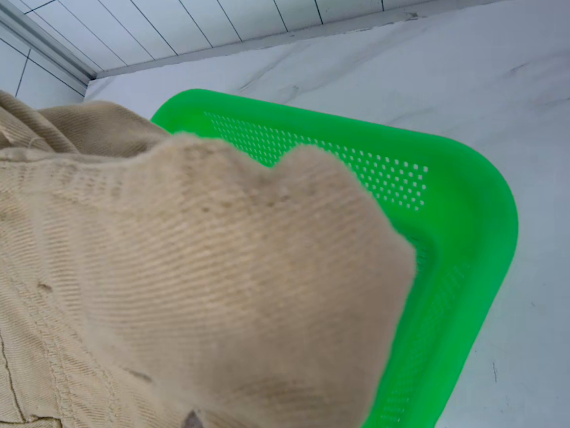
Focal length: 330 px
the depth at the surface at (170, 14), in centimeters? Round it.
50 centimeters

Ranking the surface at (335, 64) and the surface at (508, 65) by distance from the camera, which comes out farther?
The surface at (335, 64)

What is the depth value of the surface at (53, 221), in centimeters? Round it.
10 centimeters

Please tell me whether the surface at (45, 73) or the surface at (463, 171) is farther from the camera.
The surface at (45, 73)

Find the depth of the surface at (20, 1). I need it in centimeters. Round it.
53 centimeters

